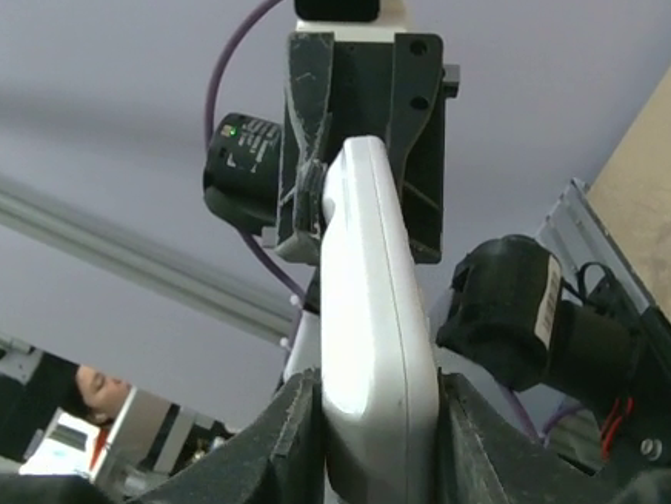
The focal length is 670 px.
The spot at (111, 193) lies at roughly 797mm from the camera.
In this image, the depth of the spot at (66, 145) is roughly 778mm.
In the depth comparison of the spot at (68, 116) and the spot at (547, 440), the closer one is the spot at (547, 440).
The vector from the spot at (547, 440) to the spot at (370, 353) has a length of 455mm.
